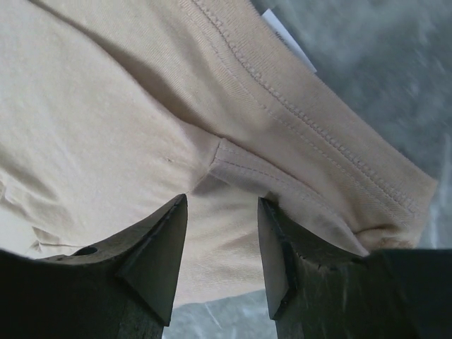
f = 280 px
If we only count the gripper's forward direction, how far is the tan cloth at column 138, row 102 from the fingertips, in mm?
36 millimetres.
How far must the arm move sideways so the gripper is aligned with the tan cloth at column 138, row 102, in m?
Left: 0.043 metres.
